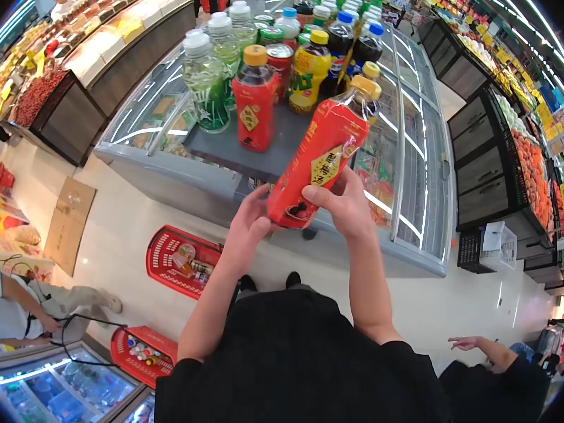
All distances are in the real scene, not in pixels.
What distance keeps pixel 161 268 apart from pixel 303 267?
911mm

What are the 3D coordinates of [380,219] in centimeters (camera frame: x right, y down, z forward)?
(59.4, 4.7, 120.9)

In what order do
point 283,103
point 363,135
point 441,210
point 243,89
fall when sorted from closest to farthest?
1. point 363,135
2. point 243,89
3. point 283,103
4. point 441,210

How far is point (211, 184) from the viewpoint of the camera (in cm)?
71.3

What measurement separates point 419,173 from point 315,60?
1.17m

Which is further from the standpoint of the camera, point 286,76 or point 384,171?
point 384,171

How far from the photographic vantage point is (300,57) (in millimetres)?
314

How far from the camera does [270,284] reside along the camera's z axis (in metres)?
1.35

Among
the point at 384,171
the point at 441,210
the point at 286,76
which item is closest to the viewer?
the point at 286,76

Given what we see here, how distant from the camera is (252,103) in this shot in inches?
11.33

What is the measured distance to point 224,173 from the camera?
0.68 metres

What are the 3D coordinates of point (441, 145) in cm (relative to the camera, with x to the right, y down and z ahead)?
(93.6, -38.9, 97.8)

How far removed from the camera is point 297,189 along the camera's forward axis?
0.27 m

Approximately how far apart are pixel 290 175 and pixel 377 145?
152.8cm

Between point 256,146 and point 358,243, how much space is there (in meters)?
0.25

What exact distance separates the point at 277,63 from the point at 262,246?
3.935 feet

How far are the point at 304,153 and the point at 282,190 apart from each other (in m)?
0.06

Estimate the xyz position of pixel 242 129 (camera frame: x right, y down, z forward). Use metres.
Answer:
(-0.072, -0.150, 0.374)

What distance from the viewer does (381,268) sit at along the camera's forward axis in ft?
1.04

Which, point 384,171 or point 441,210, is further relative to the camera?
point 384,171

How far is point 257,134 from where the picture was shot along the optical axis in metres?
0.36

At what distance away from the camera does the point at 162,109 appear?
3.148 feet
